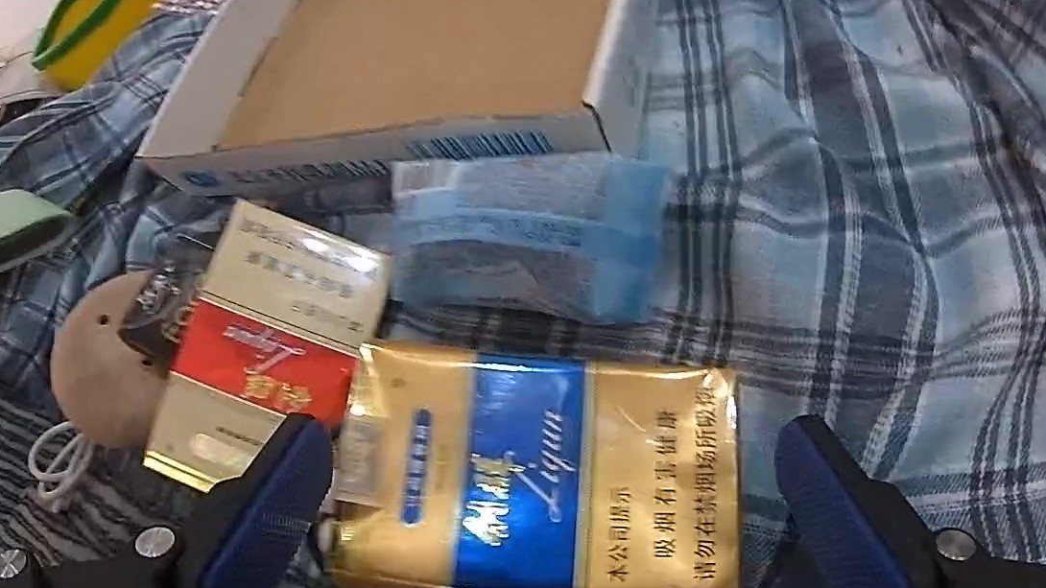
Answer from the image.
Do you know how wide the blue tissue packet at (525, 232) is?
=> 0.041 metres
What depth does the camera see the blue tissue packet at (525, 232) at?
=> 0.141 metres
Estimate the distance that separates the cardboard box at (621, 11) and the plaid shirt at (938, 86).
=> 0.103 metres
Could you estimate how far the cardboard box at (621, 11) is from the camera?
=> 0.161 metres
